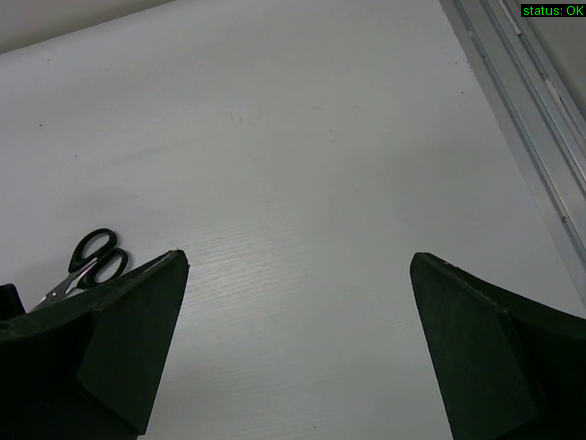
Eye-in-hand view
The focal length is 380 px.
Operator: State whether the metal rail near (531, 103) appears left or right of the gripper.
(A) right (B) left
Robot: A
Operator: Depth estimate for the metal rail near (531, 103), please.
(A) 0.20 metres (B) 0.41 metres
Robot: B
